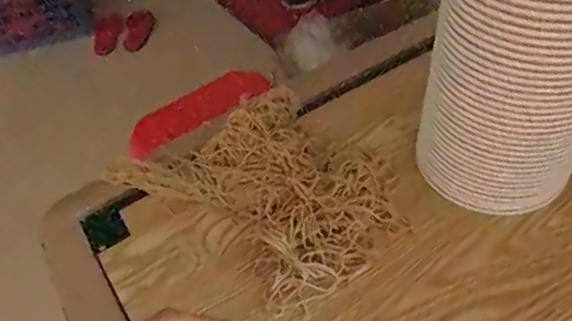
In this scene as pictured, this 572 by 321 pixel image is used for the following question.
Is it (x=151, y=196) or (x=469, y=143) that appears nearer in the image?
(x=469, y=143)

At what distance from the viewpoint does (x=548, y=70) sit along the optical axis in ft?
1.63

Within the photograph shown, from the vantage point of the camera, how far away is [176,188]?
0.61 metres

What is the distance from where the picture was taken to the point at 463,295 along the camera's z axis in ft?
1.68

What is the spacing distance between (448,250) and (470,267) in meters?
0.03

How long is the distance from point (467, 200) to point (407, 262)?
0.10 metres

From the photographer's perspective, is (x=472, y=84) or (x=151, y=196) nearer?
(x=472, y=84)

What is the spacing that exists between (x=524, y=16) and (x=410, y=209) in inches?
8.55

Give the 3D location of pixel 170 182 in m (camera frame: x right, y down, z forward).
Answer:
(-0.133, 0.026, 0.613)

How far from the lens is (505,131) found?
1.756ft

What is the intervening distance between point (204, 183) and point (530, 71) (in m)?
0.35

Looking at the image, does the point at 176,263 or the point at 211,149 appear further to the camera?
the point at 211,149

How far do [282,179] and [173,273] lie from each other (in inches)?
5.95

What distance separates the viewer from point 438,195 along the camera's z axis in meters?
0.59

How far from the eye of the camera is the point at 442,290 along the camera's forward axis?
517 mm

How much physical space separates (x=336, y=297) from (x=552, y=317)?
196 millimetres

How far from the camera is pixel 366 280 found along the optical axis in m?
0.53

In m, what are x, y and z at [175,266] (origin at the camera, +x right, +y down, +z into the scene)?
(-0.115, 0.110, 0.554)

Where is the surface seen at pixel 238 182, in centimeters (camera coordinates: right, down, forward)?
(-5.3, 2.5, 59.0)

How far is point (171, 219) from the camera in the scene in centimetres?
58.6

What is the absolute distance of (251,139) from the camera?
615 mm
